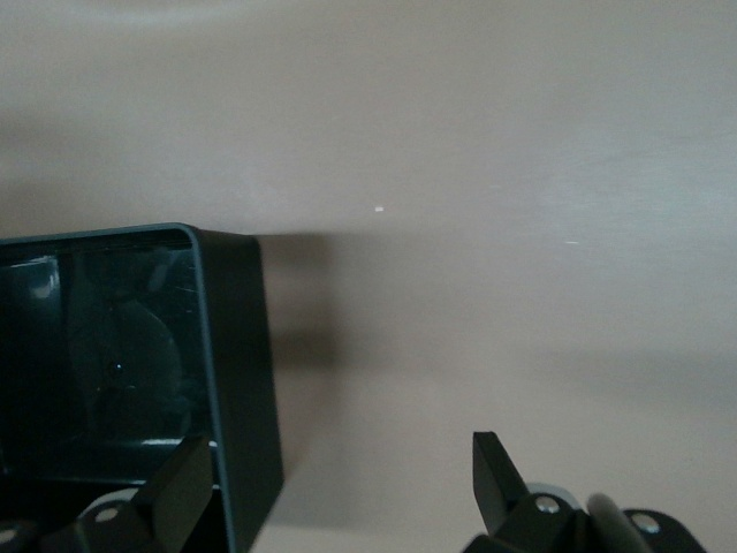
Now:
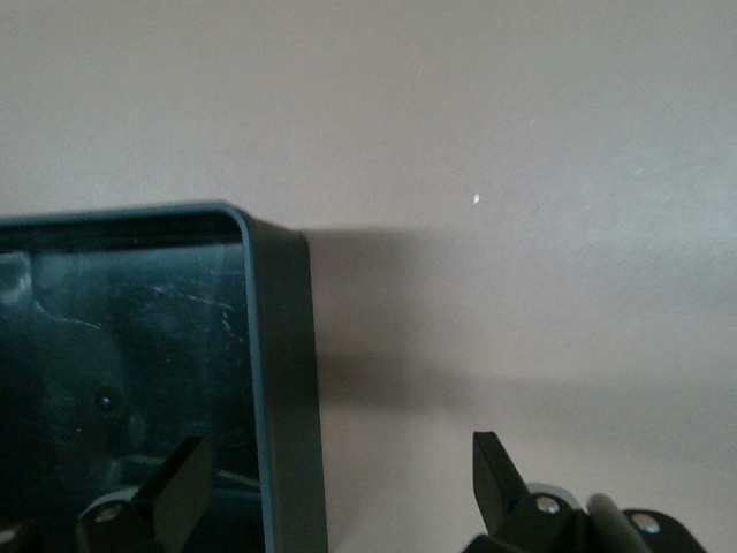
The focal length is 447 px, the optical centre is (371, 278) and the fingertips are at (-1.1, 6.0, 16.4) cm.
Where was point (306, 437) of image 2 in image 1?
[260, 400]
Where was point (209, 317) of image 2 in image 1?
[189, 302]
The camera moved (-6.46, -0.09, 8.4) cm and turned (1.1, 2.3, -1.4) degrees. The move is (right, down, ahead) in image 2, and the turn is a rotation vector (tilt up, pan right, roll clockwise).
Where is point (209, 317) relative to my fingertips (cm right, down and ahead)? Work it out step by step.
Same point in image 1: (189, 302)
Lens distortion: small
Without the rotation = (189, 302) rotated by (-1.1, -2.3, 1.4) degrees = (167, 306)
Parallax in x = 167 - 209 = -42 px
Pixels from centre = 167 - 371 = -204 px
Depth = (focal length · move right - pixels from centre · move ahead) / parallax = (447 · (-6.46) - (-204) · 8.4) / (-42) = (-2887.62 - (-1713.6)) / (-42) = -1174.02 / (-42) = 28.0 cm
Right of the camera = (x - centre x) · depth / focal length = (209 - 371) · 28.0 / 447 = -10.1 cm
Down from the camera = (y - centre y) · depth / focal length = (317 - 278) · 28.0 / 447 = 2.4 cm
From the fingertips = (right, down, depth) - fingertips = (-10.1, 2.4, 28.0) - (-1.1, 6.0, 16.4) = (-9.0, -3.6, 11.6) cm
Is that point where the fingertips would close? no
